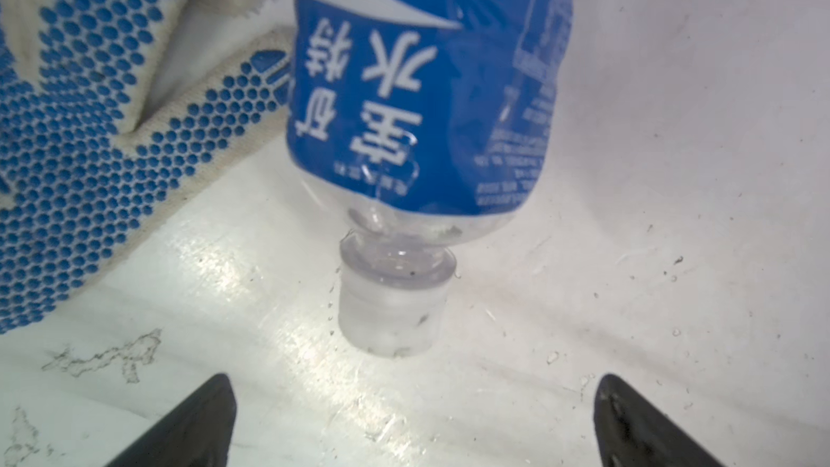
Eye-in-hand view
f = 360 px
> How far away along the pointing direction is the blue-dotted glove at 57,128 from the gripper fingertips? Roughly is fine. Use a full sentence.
Projected onto the approach axis, the distance from the fingertips to the blue-dotted glove at 57,128 comes to 5cm.
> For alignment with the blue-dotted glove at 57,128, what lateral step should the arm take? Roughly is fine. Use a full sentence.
Laterally, the blue-dotted glove at 57,128 lies away from the gripper tips by 11cm left.
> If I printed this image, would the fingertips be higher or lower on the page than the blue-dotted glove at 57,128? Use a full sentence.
In the image, the fingertips appear lower than the blue-dotted glove at 57,128.
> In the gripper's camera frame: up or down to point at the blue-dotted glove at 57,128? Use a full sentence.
To be aimed dead at the blue-dotted glove at 57,128, I should move in my camera view up.
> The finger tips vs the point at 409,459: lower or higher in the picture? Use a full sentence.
The finger tips are higher in the picture.
